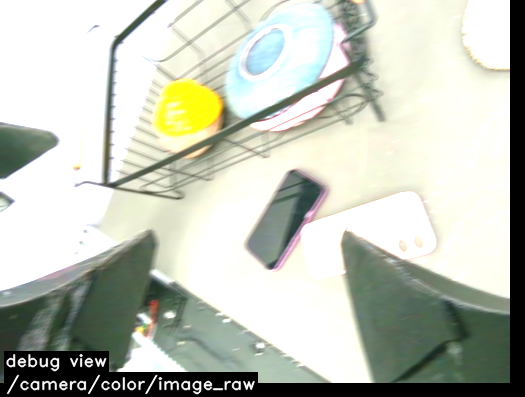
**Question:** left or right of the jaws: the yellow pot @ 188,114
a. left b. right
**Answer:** a

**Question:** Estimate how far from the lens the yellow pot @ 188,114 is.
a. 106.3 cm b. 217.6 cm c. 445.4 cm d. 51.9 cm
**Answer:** d

